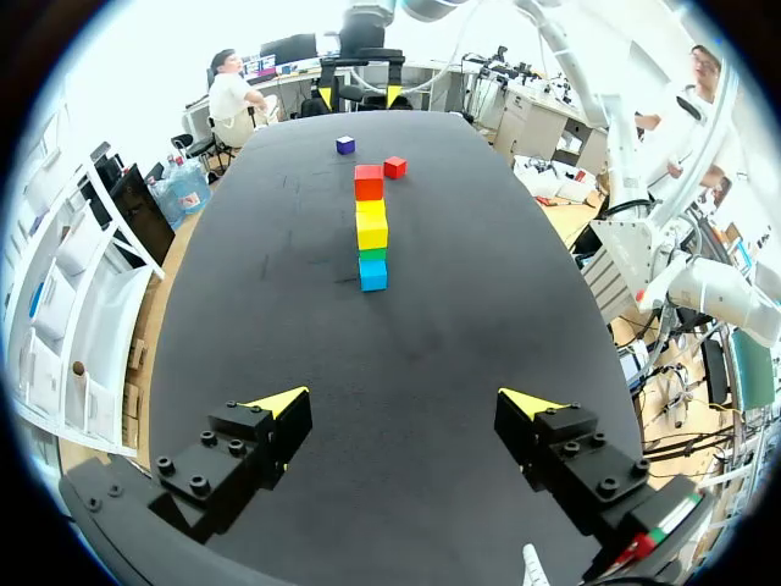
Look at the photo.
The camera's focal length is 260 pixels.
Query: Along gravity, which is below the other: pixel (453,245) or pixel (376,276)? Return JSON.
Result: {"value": "pixel (453,245)"}
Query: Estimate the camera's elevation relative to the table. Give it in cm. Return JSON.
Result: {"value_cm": 27.0}
